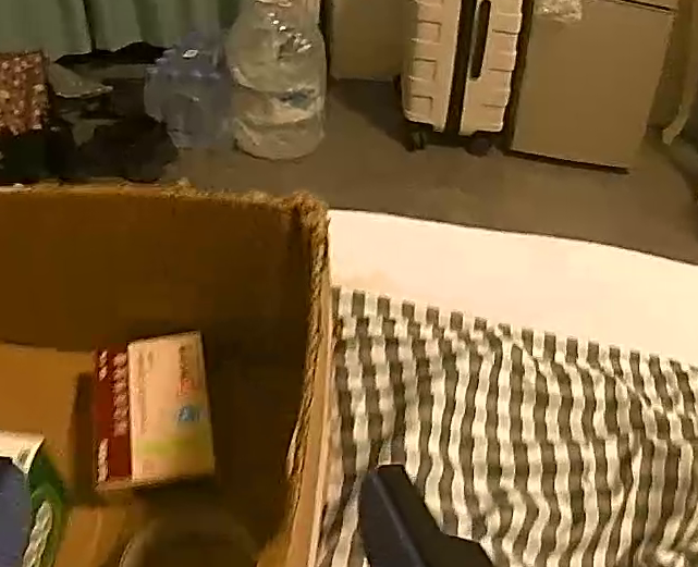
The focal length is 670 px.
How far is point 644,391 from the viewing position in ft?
1.522

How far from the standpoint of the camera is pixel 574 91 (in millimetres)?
1668

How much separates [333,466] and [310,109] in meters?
1.393

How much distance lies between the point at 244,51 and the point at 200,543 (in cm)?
141.3

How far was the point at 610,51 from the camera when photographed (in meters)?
1.582

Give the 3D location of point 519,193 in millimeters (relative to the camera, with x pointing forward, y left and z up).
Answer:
(1731, -459, 235)

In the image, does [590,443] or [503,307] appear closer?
[590,443]

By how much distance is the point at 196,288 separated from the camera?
40.5 cm

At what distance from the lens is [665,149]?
6.484 ft

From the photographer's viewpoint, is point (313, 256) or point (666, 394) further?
point (666, 394)

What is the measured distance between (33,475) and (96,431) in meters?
0.070

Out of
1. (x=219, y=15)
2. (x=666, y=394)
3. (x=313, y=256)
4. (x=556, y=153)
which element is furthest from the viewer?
(x=219, y=15)

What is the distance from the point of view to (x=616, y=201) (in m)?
1.747

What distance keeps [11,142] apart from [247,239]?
1408mm

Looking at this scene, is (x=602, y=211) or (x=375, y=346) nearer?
(x=375, y=346)

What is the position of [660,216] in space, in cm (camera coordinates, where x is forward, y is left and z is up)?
(171.9, -87.7, 18.5)

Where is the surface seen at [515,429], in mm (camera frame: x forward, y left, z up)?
(433, -114, -95)

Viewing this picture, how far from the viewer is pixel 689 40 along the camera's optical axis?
179.7 cm

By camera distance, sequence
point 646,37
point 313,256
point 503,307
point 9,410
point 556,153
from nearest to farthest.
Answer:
point 313,256 → point 9,410 → point 503,307 → point 646,37 → point 556,153

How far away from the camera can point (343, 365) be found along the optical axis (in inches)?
17.94

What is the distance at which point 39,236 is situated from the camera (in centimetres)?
37.9

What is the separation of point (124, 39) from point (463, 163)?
123.5 cm

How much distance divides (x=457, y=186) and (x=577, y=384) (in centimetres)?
131.2
